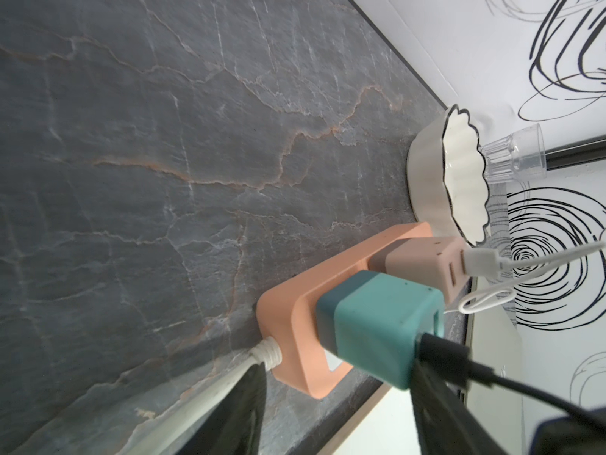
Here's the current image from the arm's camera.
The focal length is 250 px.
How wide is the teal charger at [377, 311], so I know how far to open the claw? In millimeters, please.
around 44 millimeters
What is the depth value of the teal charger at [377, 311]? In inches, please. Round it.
around 4 inches
